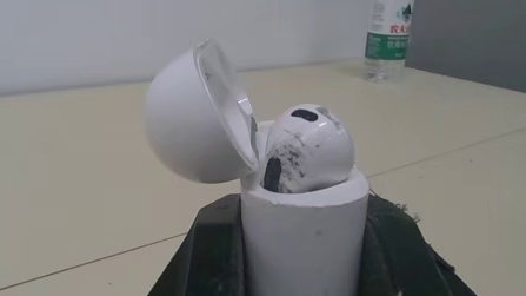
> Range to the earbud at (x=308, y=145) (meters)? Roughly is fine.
0.07m
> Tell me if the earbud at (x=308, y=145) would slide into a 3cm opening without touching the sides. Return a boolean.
true
